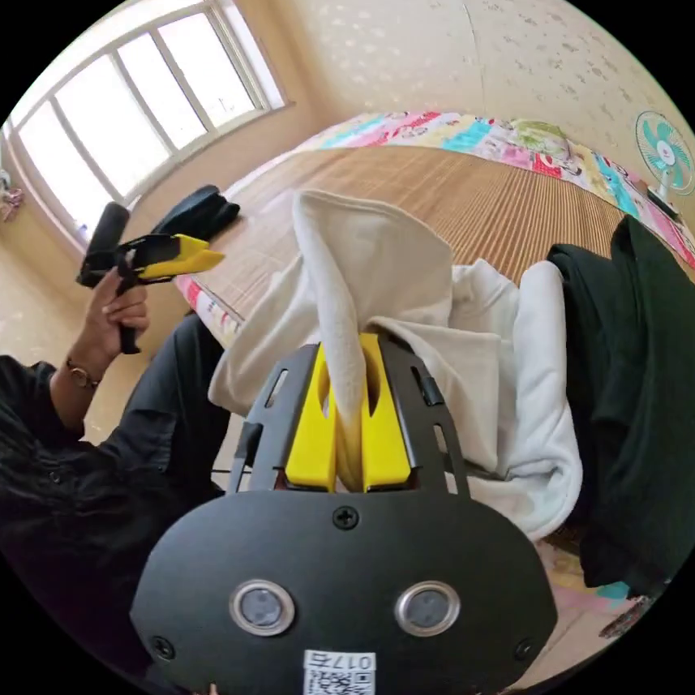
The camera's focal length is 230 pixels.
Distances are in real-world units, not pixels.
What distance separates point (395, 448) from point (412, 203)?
547 millimeters

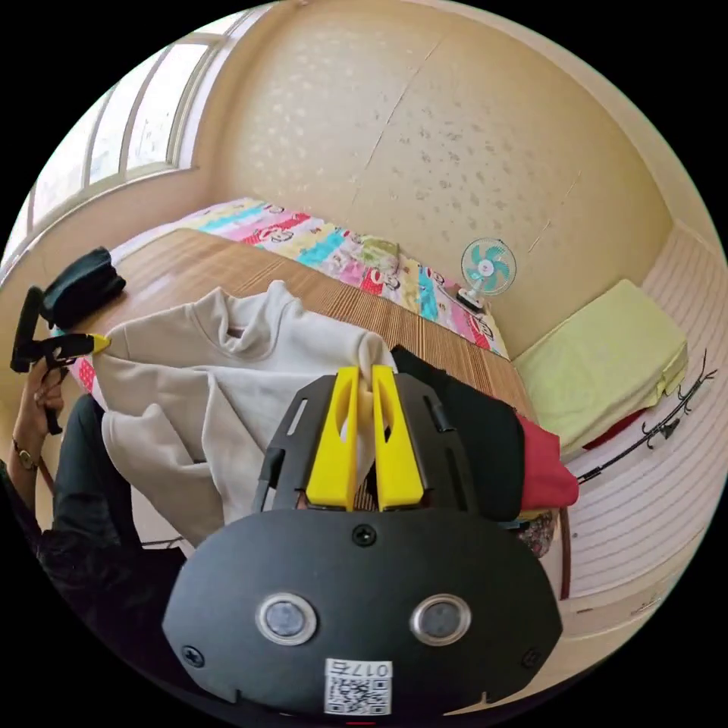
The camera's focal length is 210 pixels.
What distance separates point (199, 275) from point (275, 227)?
700 millimeters

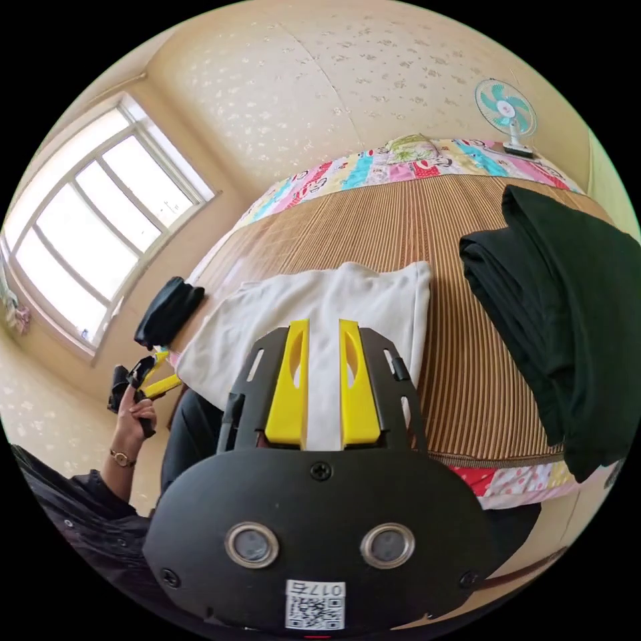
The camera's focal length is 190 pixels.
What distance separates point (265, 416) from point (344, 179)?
1118 millimeters

